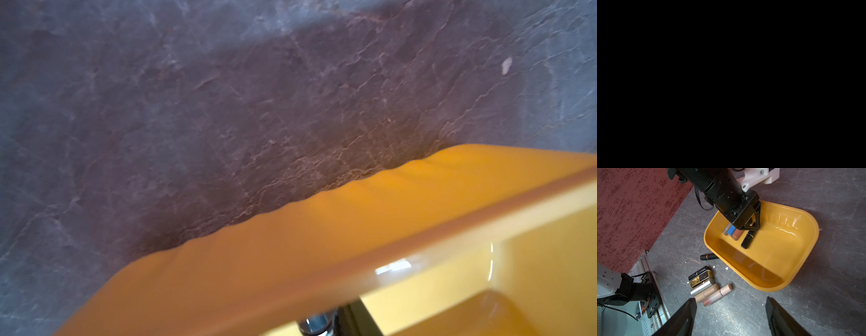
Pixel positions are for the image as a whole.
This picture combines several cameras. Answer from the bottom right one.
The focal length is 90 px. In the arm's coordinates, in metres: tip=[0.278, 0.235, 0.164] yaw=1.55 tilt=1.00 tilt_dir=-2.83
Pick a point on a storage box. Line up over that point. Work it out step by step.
Storage box: pixel (786, 255)
Where the gripper would land: (760, 301)
Error right in the picture ≈ 0.073 m
Error up in the picture ≈ 0.093 m
Picture right, in the arm's axes = (cos(yaw), sin(yaw)) = (cos(1.55), sin(1.55)) = (0.021, 1.000)
Picture up, in the arm's axes = (-sin(yaw), cos(yaw)) = (-1.000, 0.021)
Move = error right × picture right + error up × picture up = 0.073 × (0.021, 1.000) + 0.093 × (-1.000, 0.021) = (-0.091, 0.075) m
New position = tip + move = (0.278, 0.235) + (-0.091, 0.075) = (0.187, 0.310) m
Length of the move = √((-0.091)² + 0.075²) = 0.118 m
Lined up before the move (within 0.02 m)? 0.118 ≥ 0.02, so no
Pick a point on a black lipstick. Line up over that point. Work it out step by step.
Black lipstick: pixel (747, 239)
Where the gripper would land: (760, 301)
Error right in the picture ≈ -0.010 m
Error up in the picture ≈ 0.144 m
Picture right, in the arm's axes = (cos(yaw), sin(yaw)) = (cos(1.55), sin(1.55)) = (0.021, 1.000)
Picture up, in the arm's axes = (-sin(yaw), cos(yaw)) = (-1.000, 0.021)
Move = error right × picture right + error up × picture up = -0.010 × (0.021, 1.000) + 0.144 × (-1.000, 0.021) = (-0.144, -0.007) m
New position = tip + move = (0.278, 0.235) + (-0.144, -0.007) = (0.134, 0.228) m
Length of the move = √((-0.144)² + (-0.007)²) = 0.144 m
Lined up before the move (within 0.02 m)? 0.144 ≥ 0.02, so no
